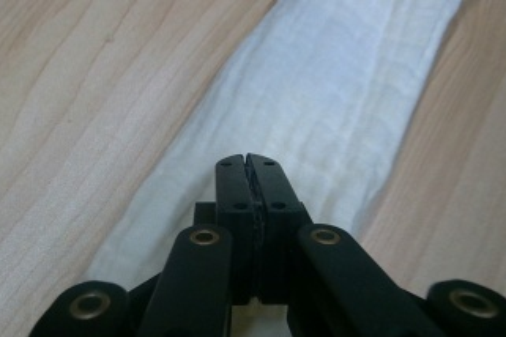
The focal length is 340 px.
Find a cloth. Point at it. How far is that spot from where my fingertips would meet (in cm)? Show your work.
Where the fingertips would meet: at (251, 195), depth ≈ 11.2 cm
Cloth: at (328, 95), depth ≈ 14.5 cm
Ahead = object depth - fingertip depth = 14.5 - 11.2 = 3.3 cm
Right of the fingertips ≈ 3.6 cm
Down from the fingertips ≈ -4.2 cm
Total distance = √(ahead² + right² + down²) = √(3.3² + 3.6² + (-4.2)²) = 6.4 cm
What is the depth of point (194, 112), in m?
0.14
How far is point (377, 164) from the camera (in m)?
0.14
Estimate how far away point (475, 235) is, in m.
0.13
